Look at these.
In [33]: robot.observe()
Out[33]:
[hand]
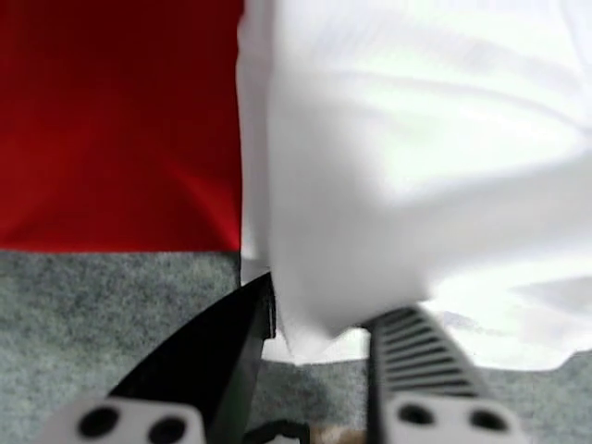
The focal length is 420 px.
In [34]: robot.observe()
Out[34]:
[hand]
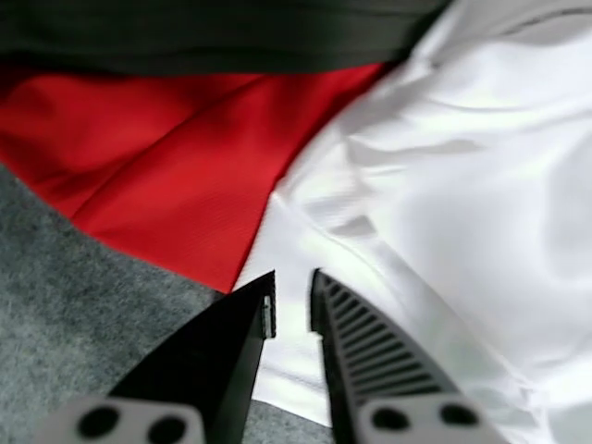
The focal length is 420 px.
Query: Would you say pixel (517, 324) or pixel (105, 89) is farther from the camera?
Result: Pixel (517, 324).
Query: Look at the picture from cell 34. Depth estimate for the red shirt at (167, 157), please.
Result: Approximately 14.8 cm.
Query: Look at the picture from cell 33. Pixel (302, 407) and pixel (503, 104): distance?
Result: Approximately 12.9 cm.
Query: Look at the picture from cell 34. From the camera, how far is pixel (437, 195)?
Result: Approximately 16.1 cm.
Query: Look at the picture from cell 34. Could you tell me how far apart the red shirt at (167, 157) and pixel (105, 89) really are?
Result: Approximately 3.0 cm.
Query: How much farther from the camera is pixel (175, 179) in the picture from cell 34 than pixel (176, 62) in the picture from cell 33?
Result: 6.1 cm.
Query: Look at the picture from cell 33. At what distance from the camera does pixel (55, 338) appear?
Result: Approximately 14.4 cm.
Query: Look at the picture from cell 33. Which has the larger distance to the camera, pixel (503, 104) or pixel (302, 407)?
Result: Pixel (302, 407).
